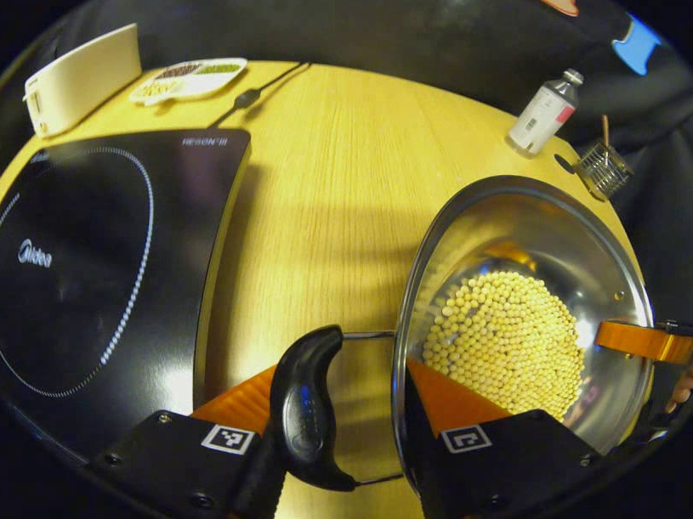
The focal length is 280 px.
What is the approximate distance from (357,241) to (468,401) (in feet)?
0.44

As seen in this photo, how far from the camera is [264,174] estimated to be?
7.95 inches

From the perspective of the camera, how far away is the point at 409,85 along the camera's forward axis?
13.61 inches

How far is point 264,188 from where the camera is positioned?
0.640ft

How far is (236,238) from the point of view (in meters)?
0.17

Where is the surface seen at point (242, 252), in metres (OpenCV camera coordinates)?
(-0.068, -0.005, 0.168)

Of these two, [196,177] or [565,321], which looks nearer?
[196,177]

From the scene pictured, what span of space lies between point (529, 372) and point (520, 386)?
0.047 ft

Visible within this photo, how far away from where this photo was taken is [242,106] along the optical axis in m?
0.21

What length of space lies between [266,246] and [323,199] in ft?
0.20

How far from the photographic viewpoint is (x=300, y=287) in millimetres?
165

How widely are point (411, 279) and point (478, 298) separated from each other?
0.311 feet

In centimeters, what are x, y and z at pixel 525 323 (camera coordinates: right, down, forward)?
(13.5, 5.7, 16.9)

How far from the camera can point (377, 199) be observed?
0.21 metres

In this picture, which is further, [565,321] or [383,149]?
[383,149]

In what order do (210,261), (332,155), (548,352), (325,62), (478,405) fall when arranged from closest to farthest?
(478,405) → (210,261) → (548,352) → (332,155) → (325,62)

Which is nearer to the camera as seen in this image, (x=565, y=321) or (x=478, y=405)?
(x=478, y=405)

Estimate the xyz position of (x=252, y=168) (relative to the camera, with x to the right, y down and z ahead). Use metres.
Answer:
(-0.078, -0.085, 0.203)

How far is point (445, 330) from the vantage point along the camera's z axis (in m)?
0.16

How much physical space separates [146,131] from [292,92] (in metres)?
0.20

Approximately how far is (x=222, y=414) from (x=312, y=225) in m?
0.15

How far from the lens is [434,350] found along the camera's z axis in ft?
0.50

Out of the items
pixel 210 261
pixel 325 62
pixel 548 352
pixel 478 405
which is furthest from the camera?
pixel 325 62
